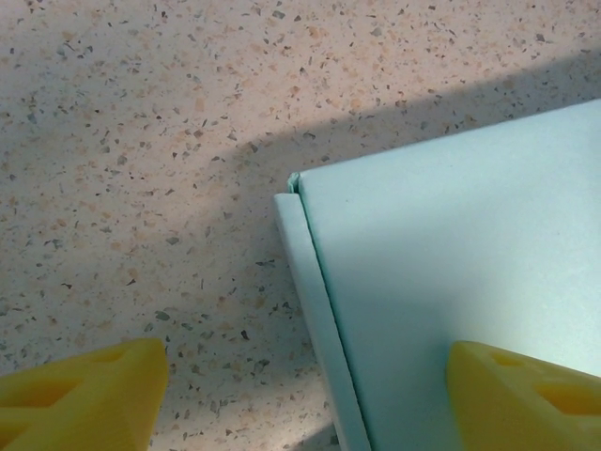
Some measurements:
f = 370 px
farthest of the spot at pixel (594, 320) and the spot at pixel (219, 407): spot at pixel (219, 407)
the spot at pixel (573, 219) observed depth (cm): 10.3
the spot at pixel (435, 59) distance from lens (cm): 14.9
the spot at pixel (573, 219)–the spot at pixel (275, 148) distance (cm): 9.8
